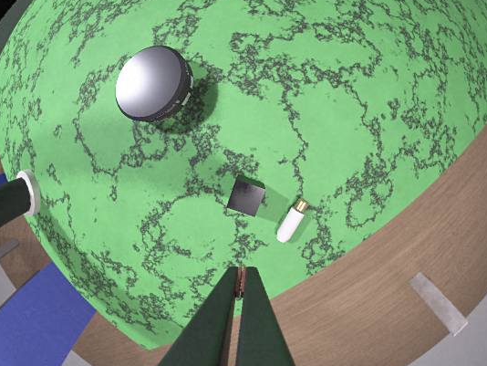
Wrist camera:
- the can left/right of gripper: left
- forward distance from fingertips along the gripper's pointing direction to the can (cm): 7.6
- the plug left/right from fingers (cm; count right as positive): +4.7
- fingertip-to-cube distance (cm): 9.2
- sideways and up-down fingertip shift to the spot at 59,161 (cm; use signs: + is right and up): [-30.0, +8.6]
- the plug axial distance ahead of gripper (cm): 10.5
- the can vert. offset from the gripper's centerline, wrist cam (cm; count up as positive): +14.2
